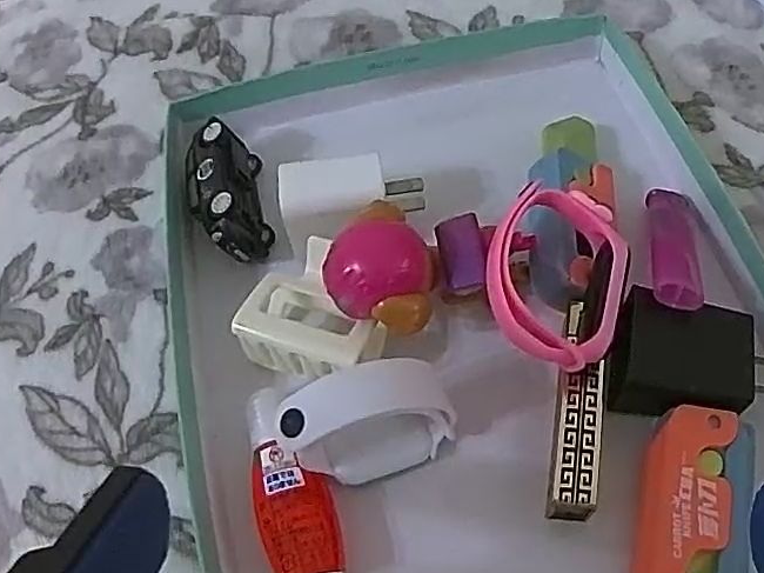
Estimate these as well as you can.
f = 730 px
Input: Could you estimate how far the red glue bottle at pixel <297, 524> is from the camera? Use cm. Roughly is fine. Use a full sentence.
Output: The distance between the camera and the red glue bottle at pixel <297, 524> comes out to 23cm.
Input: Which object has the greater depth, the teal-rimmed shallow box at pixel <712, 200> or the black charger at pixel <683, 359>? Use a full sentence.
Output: Depth comparison of the teal-rimmed shallow box at pixel <712, 200> and the black charger at pixel <683, 359>: the farther is the teal-rimmed shallow box.
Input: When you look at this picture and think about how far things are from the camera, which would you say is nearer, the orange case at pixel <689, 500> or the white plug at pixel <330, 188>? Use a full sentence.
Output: Of the orange case at pixel <689, 500> and the white plug at pixel <330, 188>, nearest the camera position is the orange case.
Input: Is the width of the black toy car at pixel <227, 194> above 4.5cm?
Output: No
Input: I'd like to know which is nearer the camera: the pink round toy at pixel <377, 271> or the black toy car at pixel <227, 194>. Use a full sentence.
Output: Out of the pink round toy at pixel <377, 271> and the black toy car at pixel <227, 194>, closest to the camera is the pink round toy.
